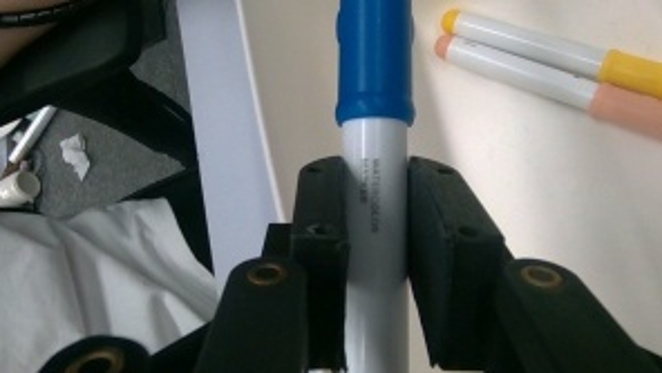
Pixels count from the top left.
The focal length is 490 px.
Say whether the spot at pixel (115,273) sits closer to the lens than the spot at pixel (481,327) does. Return a boolean. False
Depth of the spot at pixel (103,266) from the viewer? Its depth is about 42.8 cm.
What's the distance to the spot at pixel (191,83) from the camera position? I'd estimate 36.6 cm.
Tell me the distance from the viewpoint to the spot at pixel (153,242). 45.5 cm.
Say how much deeper the spot at pixel (218,211) sits than the spot at pixel (282,307). It's 27.6 cm deeper.
Give me the direct distance from the spot at pixel (153,242) to the spot at pixel (191,83). approx 16.9 cm
how far between the spot at pixel (481,327) and the spot at pixel (218,211) It comes to 28.1 cm.
